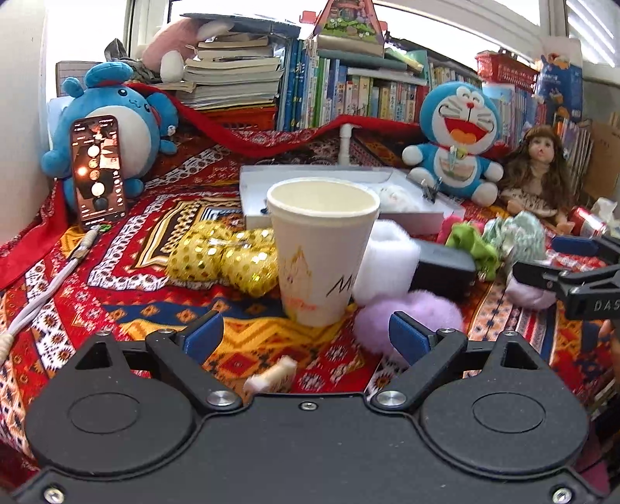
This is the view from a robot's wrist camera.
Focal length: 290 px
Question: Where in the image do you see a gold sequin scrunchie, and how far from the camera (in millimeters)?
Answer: (224, 254), 243mm

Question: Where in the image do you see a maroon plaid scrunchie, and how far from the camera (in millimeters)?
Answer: not visible

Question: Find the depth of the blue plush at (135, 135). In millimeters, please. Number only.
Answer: 391

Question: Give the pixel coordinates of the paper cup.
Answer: (321, 248)

